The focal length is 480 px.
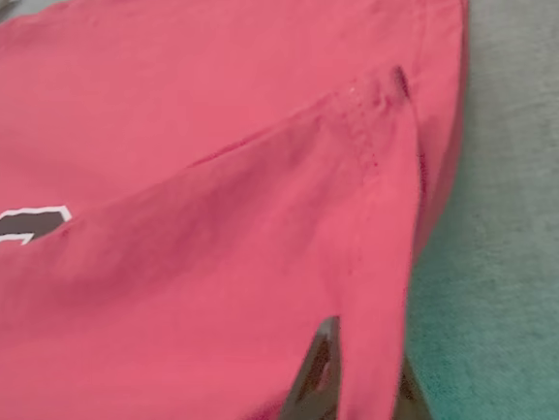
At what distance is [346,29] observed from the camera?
0.623 feet

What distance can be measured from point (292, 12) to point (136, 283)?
0.13 metres

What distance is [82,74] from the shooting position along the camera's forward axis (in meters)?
0.25

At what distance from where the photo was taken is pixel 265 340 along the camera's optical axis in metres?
0.13

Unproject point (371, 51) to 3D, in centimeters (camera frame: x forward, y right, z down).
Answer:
(17.7, 3.3, -5.5)

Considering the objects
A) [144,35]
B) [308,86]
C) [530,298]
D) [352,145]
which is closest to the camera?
[530,298]

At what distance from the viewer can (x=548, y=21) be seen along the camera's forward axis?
155 millimetres

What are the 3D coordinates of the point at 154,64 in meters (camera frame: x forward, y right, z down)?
(0.228, -0.053, -0.061)

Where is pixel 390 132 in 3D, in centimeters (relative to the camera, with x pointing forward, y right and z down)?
(13.0, 3.0, -2.1)

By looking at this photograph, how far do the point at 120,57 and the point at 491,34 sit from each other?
16.3 cm

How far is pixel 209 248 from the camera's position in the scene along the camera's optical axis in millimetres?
150

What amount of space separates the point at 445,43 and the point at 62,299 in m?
0.15

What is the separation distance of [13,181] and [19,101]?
0.182 feet

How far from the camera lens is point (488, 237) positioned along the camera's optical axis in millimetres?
127

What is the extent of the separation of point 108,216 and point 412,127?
96 mm

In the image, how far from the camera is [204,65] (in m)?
0.21

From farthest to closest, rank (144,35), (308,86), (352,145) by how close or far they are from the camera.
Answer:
(144,35) → (308,86) → (352,145)

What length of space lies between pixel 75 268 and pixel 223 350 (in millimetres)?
58

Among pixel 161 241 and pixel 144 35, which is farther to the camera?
pixel 144 35

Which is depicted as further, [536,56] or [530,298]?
[536,56]

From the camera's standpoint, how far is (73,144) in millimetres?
220

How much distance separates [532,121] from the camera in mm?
139
